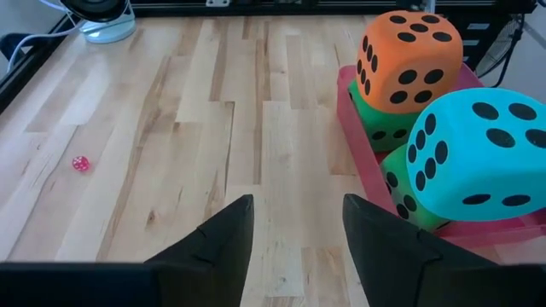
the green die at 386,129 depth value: 33.2 centimetres
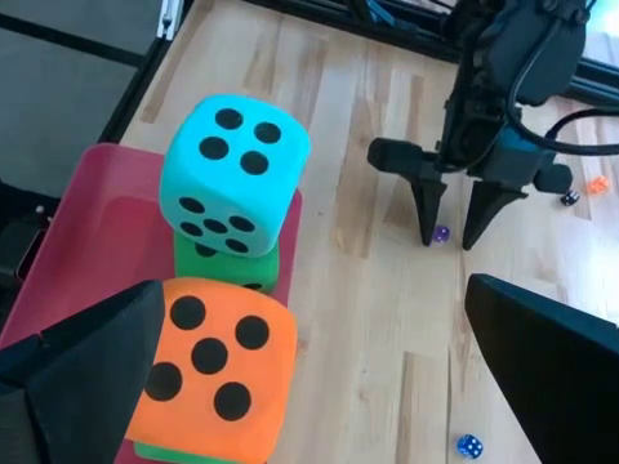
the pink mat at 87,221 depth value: 35.6 centimetres
